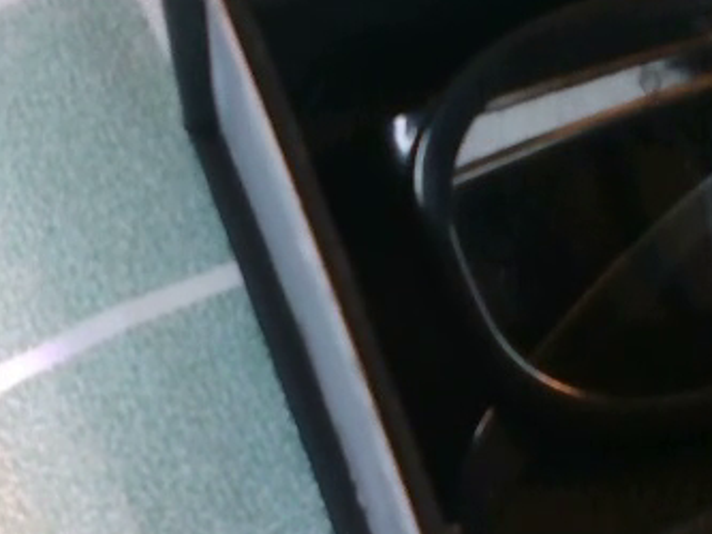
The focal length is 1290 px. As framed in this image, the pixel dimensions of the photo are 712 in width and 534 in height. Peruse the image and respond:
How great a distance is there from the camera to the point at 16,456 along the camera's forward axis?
0.149m

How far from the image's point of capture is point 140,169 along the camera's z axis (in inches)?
6.28

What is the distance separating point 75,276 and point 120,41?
3.1cm

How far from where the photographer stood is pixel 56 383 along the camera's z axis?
152mm

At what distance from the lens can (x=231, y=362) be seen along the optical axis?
0.153 meters

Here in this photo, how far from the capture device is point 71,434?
0.492 ft

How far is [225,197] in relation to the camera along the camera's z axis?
0.156 m

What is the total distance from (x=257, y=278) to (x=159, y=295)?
0.040 feet

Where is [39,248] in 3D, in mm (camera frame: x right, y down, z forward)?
(-38, -2, 156)

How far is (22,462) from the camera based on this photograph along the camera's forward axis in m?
0.149

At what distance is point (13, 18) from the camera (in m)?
0.165

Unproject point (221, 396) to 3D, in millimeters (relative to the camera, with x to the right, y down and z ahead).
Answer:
(-16, 15, 152)

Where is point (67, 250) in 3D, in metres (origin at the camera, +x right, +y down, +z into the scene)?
(-0.034, -0.002, 0.156)

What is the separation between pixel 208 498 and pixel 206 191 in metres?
0.038

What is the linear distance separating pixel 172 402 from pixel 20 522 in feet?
0.070

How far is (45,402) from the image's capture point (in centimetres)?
15.1
